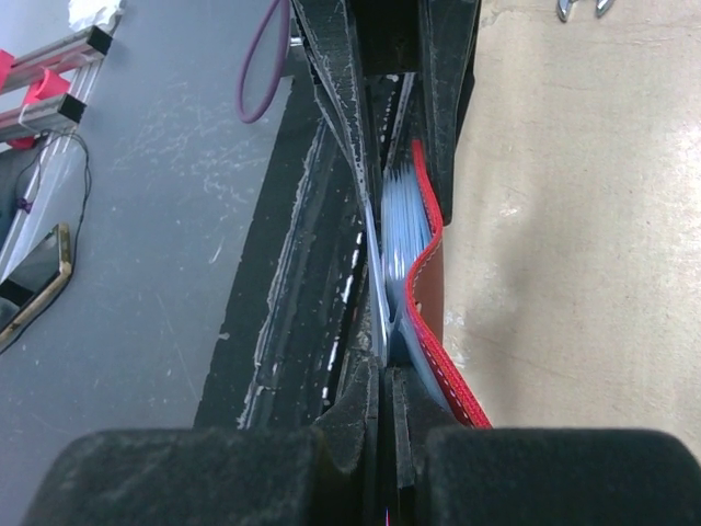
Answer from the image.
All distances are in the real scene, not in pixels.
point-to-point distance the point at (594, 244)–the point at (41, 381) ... 0.535 m
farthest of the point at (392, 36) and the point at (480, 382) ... the point at (480, 382)
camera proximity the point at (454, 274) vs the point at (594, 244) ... the point at (594, 244)
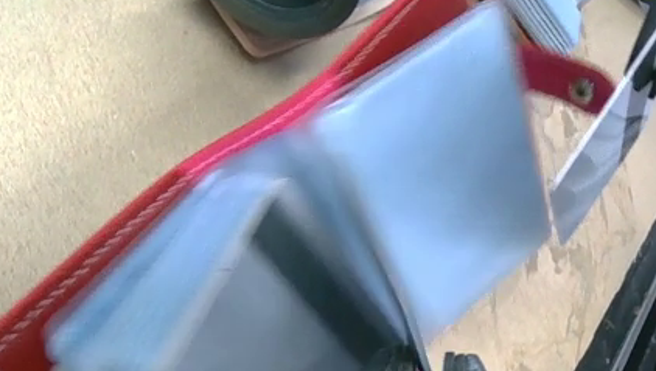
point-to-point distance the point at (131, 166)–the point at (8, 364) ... 0.081 m
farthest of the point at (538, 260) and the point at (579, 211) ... the point at (538, 260)
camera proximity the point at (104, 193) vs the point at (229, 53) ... the point at (104, 193)
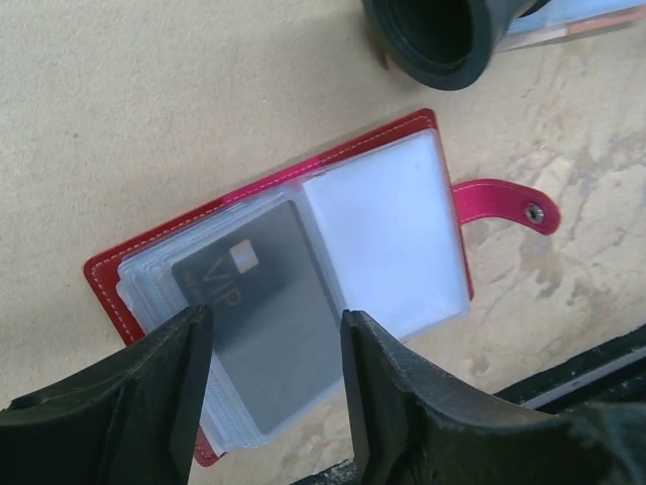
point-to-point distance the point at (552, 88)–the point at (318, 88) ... 0.131 m
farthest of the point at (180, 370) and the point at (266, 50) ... the point at (266, 50)
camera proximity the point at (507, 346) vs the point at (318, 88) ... the point at (318, 88)
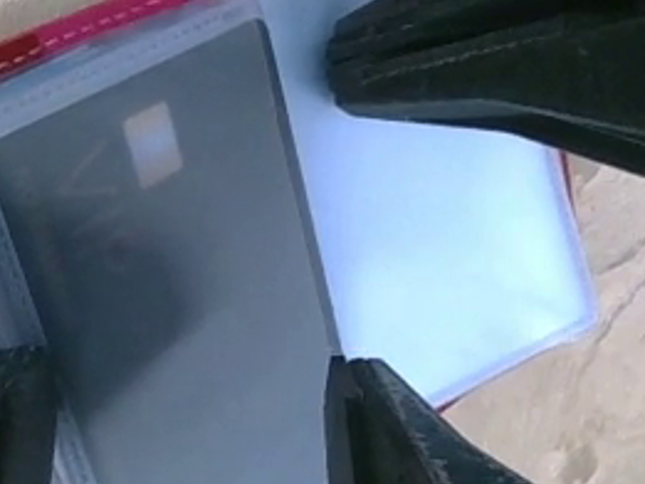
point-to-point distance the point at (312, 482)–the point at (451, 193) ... 0.059 m
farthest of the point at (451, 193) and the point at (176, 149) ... the point at (451, 193)
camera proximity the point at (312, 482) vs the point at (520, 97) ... the point at (520, 97)
